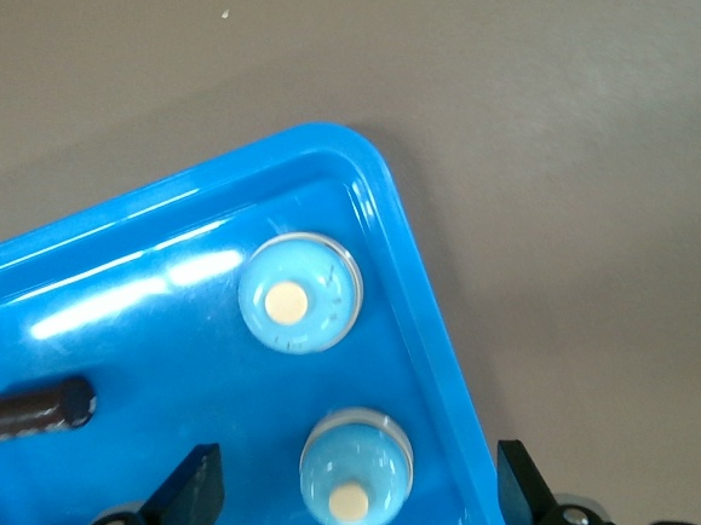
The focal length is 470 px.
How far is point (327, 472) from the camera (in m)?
0.238
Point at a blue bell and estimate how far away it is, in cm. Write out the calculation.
Pixel: (358, 471)
Opposite edges: (299, 471), (413, 471)
Size in pixels = 413 - 299 = 114 px
Actual size ~ 6.1 cm
Depth = focal length * actual size / size in pixels = 470 * 6.1 / 114 = 25.1 cm
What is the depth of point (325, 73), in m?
0.245
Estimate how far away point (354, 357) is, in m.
0.264
